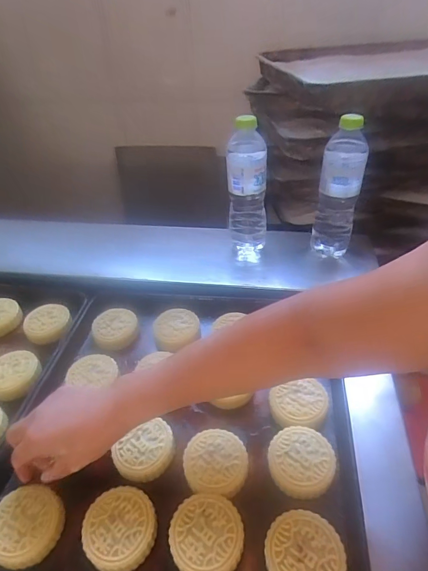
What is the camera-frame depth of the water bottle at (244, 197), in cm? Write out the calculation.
Edge pixels: (247, 114), (246, 261)
Actual span across the line of sight ≈ 24.4 cm
Span in pixels = sqrt((247 - 246)^2 + (261 - 114)^2) = 147 px
Focal length ≈ 370 px
Depth = focal length * actual span / span in pixels = 370 * 24.4 / 147 = 61.4 cm
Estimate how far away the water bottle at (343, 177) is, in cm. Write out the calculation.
Edge pixels: (353, 113), (328, 256)
Actual span across the line of sight ≈ 23.6 cm
Span in pixels = sqrt((353 - 328)^2 + (256 - 113)^2) = 145 px
Depth = focal length * actual span / span in pixels = 370 * 23.6 / 145 = 60.2 cm
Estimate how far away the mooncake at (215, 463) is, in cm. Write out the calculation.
Edge pixels: (215, 429), (215, 494)
Actual span across the line of sight ≈ 7.3 cm
Span in pixels = 494 - 429 = 65 px
Depth = focal length * actual span / span in pixels = 370 * 7.3 / 65 = 41.6 cm
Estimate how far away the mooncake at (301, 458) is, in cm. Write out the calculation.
Edge pixels: (301, 426), (301, 499)
Actual span across the line of sight ≈ 8.1 cm
Span in pixels = 499 - 426 = 73 px
Depth = focal length * actual span / span in pixels = 370 * 8.1 / 73 = 41.1 cm
